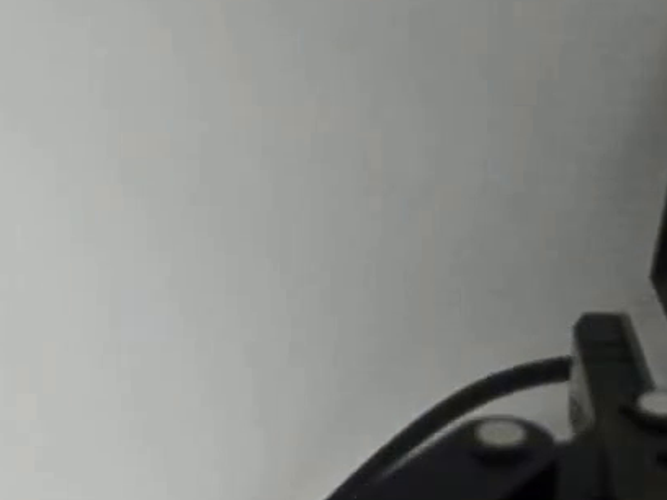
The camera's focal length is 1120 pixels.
Operator: How much more remote from the camera is the spot at (481, 244) than the spot at (625, 383) in m? A rough figure will do.
Robot: approx. 0.21 meters
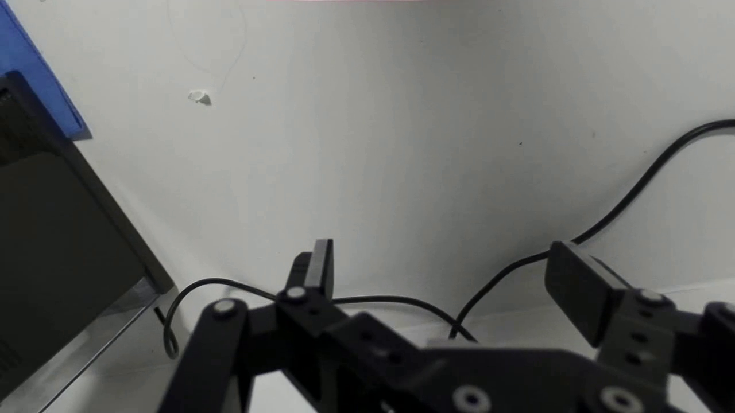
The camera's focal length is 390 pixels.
Operator: How much more remote from the camera is the spot at (63, 53) than the spot at (216, 330) in m? A rough figure will do.
Robot: approx. 0.33 meters
